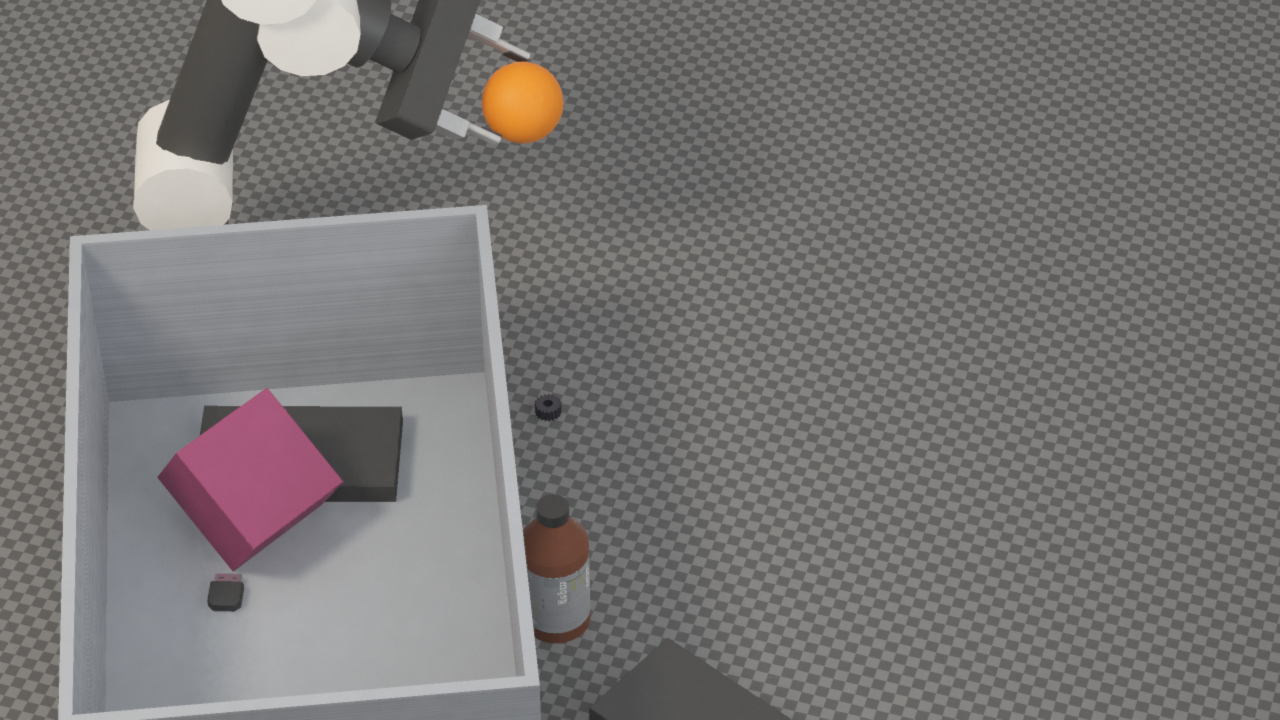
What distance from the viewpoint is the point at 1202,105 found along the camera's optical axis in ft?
11.753

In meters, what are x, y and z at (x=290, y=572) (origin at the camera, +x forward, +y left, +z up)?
(3.103, 0.333, -0.202)

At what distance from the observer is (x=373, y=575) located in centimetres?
310.0

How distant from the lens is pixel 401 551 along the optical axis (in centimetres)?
312.1

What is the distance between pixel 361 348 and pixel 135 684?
1.434 ft

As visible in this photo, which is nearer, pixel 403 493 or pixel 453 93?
pixel 403 493

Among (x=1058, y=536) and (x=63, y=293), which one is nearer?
(x=1058, y=536)

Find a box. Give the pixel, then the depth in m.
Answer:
(249, 479), 3.061 m

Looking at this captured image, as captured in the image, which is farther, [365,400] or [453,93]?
[453,93]

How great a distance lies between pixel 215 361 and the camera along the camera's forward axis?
3240 millimetres

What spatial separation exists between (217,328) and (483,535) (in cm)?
34.1

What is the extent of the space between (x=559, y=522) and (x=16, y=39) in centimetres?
108.5

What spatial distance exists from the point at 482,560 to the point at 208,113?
19.92 inches

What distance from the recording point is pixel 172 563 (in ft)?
10.208

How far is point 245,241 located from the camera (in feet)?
10.273

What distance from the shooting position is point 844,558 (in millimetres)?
3116

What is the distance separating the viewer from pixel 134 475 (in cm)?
319.3

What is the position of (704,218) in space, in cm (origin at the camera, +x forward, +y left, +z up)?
(345.6, -6.8, 15.0)

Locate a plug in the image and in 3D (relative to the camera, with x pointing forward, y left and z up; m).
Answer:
[226,592], at (3.068, 0.390, -0.219)
